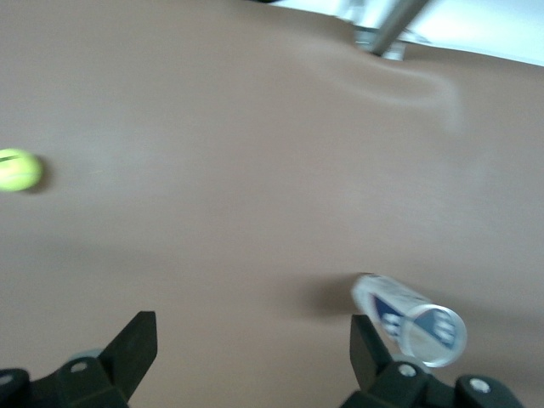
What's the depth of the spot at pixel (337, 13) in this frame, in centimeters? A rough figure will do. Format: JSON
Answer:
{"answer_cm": 59}
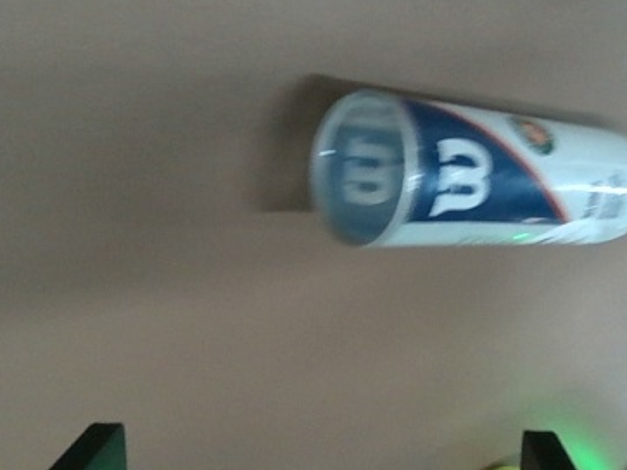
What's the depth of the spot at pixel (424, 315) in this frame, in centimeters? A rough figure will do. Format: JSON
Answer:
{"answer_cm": 47}
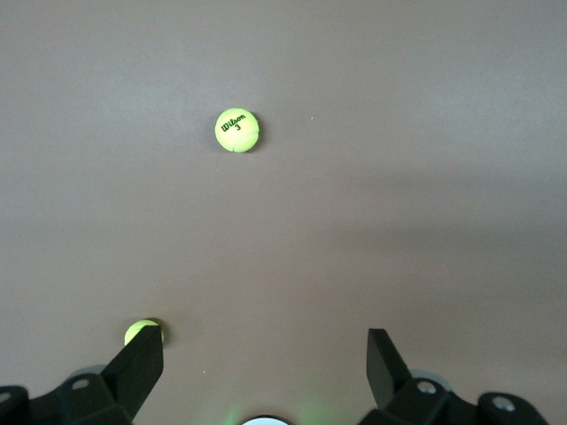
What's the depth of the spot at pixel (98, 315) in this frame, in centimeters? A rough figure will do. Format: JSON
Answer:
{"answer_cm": 68}
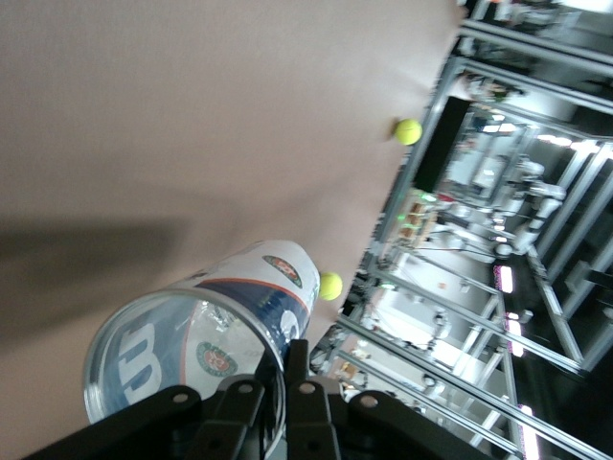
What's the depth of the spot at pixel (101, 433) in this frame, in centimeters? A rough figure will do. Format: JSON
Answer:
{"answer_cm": 9}
